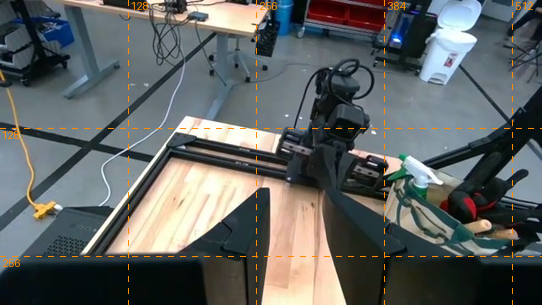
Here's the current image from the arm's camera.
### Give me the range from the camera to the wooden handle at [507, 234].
45.1 cm

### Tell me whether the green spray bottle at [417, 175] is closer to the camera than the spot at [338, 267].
no

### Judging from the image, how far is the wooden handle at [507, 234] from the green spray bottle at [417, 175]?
16.5 cm

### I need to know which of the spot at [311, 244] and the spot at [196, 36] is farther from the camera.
the spot at [196, 36]

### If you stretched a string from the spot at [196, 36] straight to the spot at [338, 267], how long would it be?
385.9 cm

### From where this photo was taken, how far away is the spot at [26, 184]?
157.5 cm

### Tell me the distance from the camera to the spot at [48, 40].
262.5 cm

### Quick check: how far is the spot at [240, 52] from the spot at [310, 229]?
289.3 cm

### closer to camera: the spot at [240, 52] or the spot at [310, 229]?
the spot at [310, 229]

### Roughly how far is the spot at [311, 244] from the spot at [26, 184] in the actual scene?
181.7 cm

